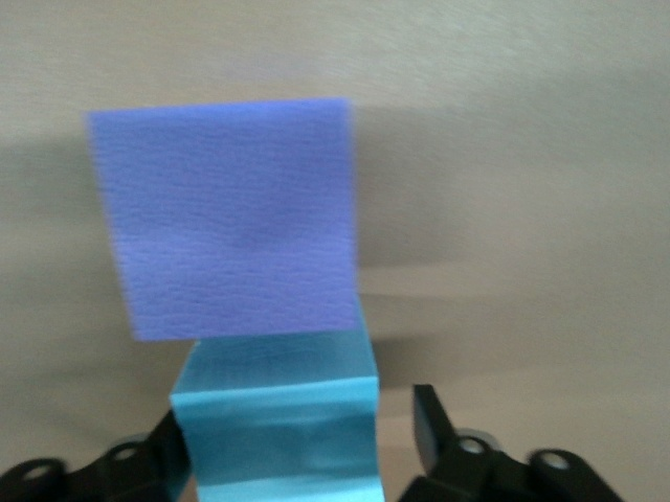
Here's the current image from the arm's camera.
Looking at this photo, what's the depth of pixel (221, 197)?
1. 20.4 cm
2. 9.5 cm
2. 9.5 cm
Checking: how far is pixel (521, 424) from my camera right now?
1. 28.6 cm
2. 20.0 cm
2. 20.0 cm
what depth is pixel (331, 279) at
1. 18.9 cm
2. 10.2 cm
2. 10.2 cm
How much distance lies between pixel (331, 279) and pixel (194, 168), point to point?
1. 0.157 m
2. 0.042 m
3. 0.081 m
2. 0.042 m
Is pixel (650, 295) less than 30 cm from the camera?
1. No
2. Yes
2. Yes
